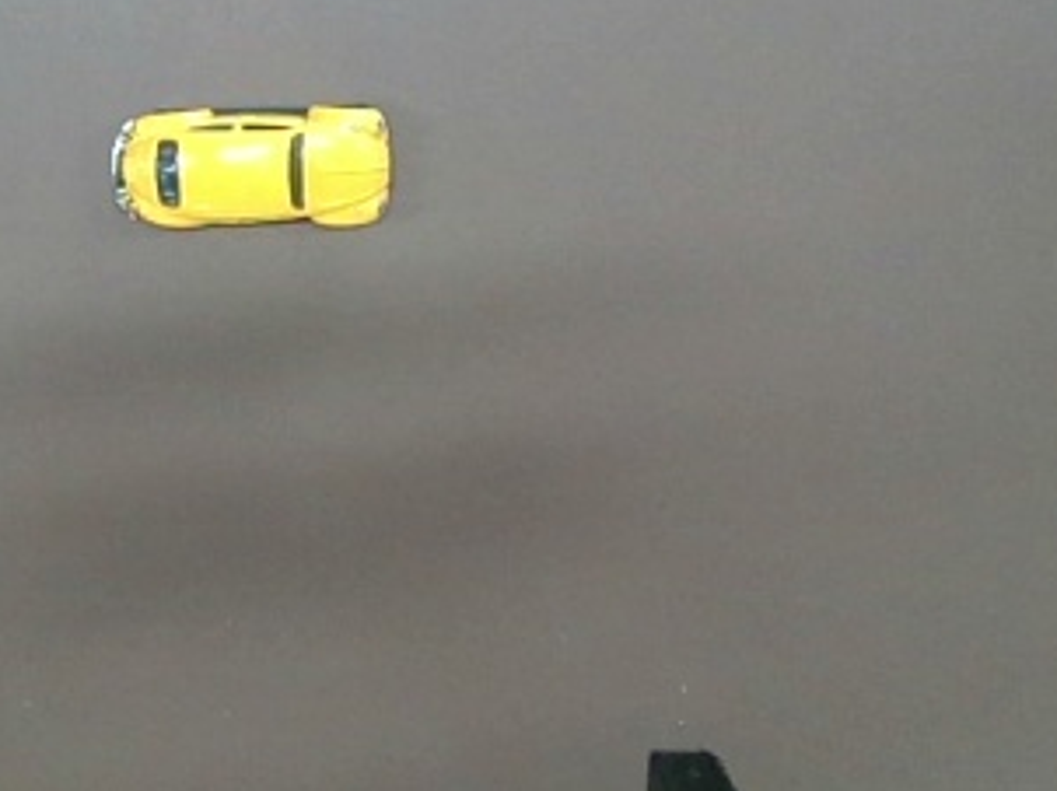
the yellow beetle car at column 236, row 166 grip opening: 4.4 cm
depth of the yellow beetle car at column 236, row 166: 52.2 cm
the yellow beetle car at column 236, row 166 overall length: 10.9 cm
